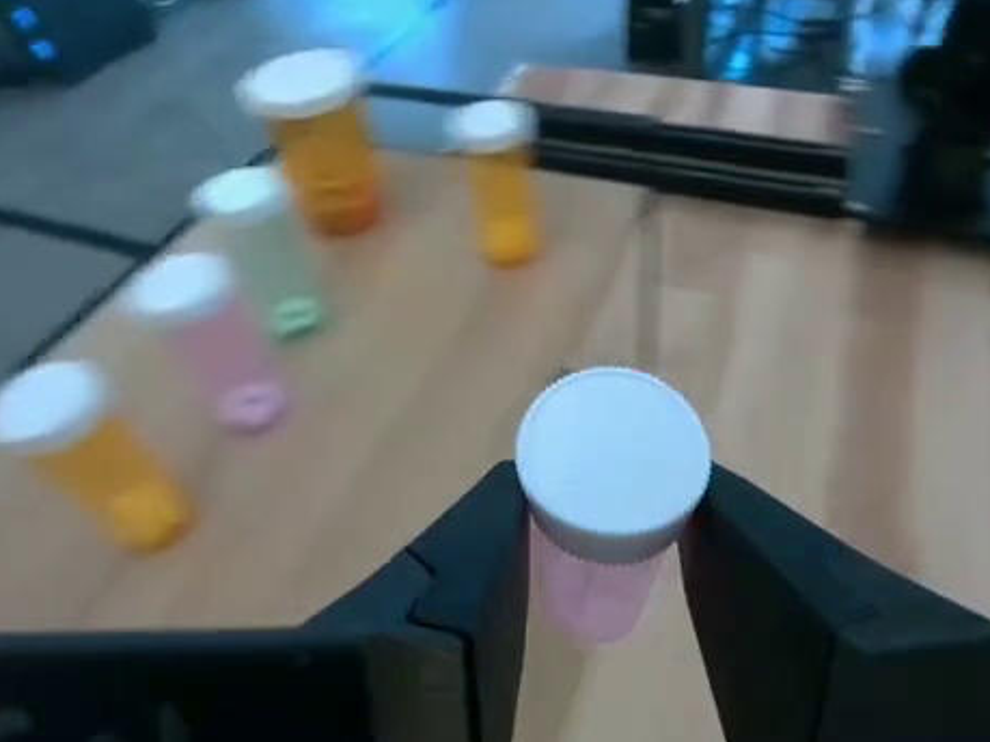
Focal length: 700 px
When the white cap seen at [611, 449] and the small pink bottle seen at [180, 292] are compared by camera distance, the farther is the small pink bottle.
The true width of the white cap seen at [611, 449] is 2.5 centimetres.
